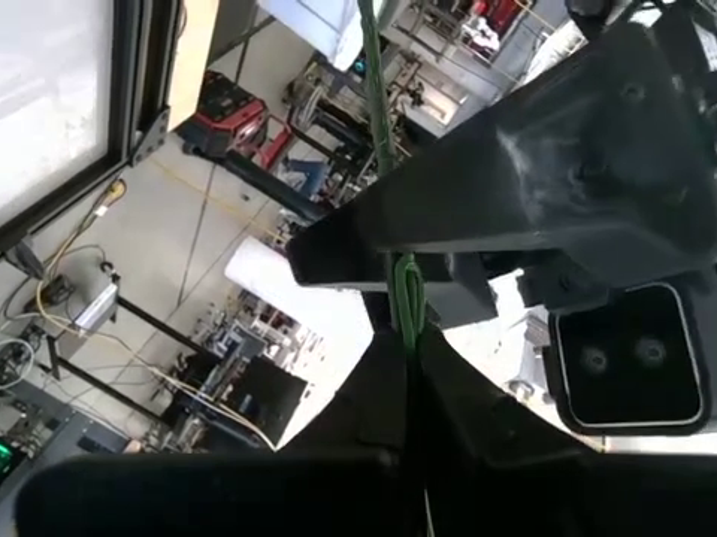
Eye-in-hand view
Query: What depth does the camera see the spot at pixel (x=622, y=39) at in cm?
Result: 11.0 cm.
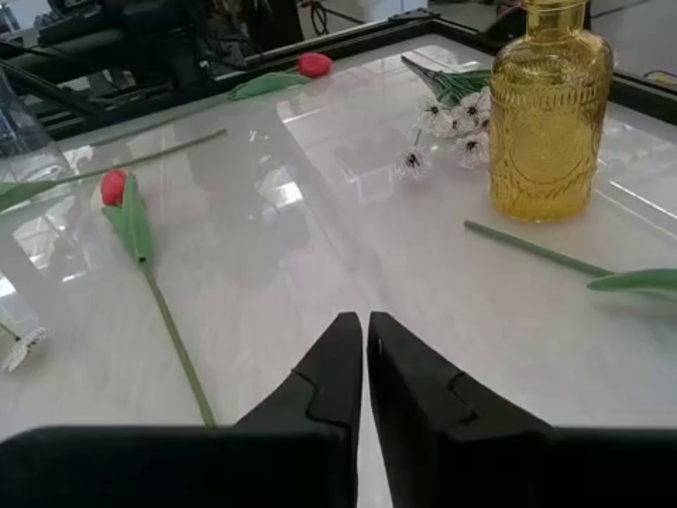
Query: What depth does the camera see the spot at pixel (x=535, y=218) at in cm?
Result: 29.6 cm.
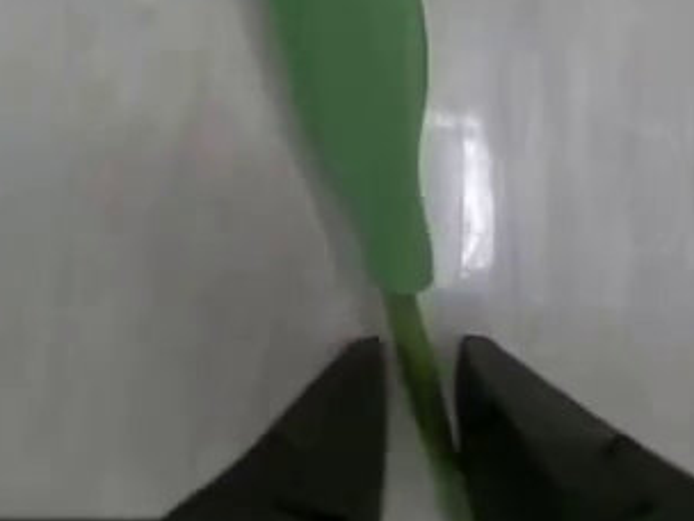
Query: What depth does the camera see the spot at pixel (x=528, y=42) at in cm?
Result: 10.7 cm.
